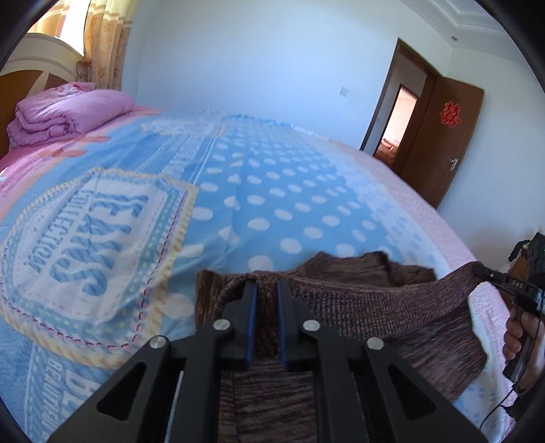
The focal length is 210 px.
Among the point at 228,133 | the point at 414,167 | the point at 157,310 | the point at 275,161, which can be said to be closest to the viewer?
the point at 157,310

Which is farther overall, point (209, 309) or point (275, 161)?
point (275, 161)

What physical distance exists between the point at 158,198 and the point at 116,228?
0.274ft

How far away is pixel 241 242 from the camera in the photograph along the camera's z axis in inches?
10.28

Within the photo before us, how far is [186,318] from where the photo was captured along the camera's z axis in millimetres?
163

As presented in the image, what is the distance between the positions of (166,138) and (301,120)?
1.710 m

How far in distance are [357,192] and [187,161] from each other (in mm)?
419

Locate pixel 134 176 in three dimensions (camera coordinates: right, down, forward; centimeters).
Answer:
(-23.0, -9.7, 30.4)

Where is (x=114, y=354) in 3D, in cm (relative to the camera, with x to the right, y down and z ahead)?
(-12.1, 9.8, 11.2)

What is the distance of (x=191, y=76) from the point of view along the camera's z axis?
4.668 ft

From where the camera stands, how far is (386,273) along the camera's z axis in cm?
27.0

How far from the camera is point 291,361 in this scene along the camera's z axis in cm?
6.3

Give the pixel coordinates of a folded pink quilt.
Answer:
(68, 112)

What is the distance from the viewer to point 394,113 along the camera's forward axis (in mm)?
3112

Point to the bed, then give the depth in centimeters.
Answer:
(273, 204), 35.4 centimeters

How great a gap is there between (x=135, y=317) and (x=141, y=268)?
5.6cm

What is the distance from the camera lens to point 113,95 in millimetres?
592

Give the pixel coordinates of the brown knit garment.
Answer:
(358, 307)

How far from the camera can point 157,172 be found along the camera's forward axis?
32.9cm

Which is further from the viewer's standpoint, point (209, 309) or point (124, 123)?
point (124, 123)
